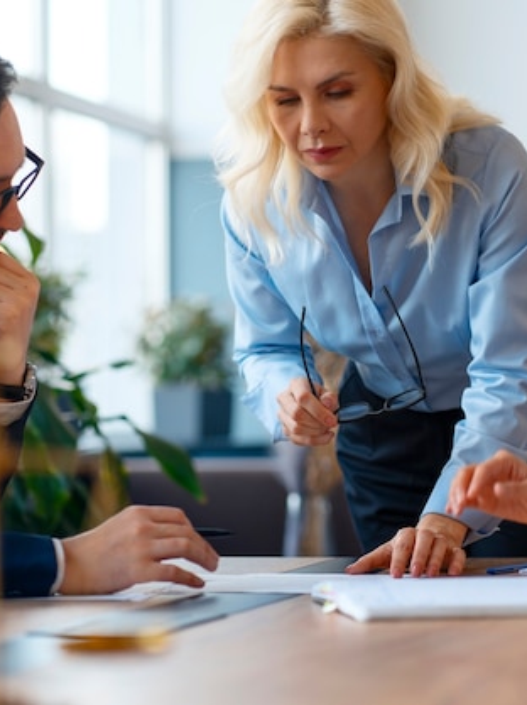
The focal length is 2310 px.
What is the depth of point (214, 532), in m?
2.27
